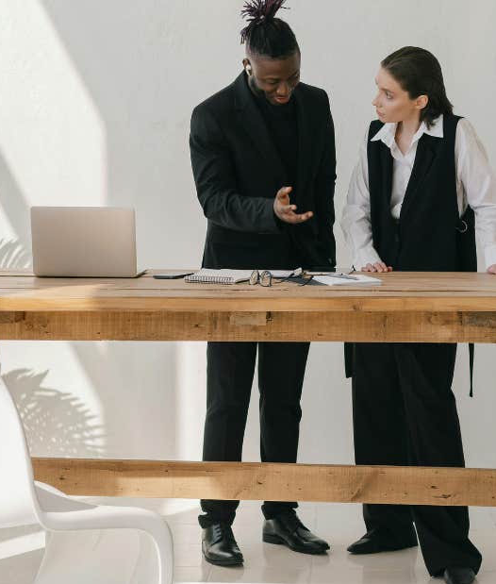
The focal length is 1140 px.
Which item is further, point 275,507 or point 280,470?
point 275,507

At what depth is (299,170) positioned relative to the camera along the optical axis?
3734mm

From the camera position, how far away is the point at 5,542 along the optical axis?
13.0 feet

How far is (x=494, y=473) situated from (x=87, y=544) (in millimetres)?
1176

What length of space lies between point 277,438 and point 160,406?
0.96 metres

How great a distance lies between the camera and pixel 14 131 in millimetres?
4613

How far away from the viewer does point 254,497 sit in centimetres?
329

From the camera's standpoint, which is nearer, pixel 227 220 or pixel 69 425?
pixel 227 220

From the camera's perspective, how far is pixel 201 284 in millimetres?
3207

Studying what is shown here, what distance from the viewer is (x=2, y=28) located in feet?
15.0

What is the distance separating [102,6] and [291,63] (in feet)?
4.33

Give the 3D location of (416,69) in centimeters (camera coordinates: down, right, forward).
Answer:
(-69, 52, 355)

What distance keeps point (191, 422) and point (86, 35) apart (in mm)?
1628

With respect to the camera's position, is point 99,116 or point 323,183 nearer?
point 323,183

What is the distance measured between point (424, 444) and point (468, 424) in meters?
1.08

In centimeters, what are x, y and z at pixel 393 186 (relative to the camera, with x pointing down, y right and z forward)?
(-34, 46, 366)

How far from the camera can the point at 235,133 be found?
12.2 ft

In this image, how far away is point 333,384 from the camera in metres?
4.66

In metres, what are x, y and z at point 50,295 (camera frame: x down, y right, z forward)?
(0.01, -0.52, 2.97)

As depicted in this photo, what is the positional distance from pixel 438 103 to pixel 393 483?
120cm

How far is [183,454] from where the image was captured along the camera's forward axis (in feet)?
15.5

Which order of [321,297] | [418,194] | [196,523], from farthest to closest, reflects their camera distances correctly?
[196,523], [418,194], [321,297]

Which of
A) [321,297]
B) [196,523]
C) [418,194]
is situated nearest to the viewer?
[321,297]
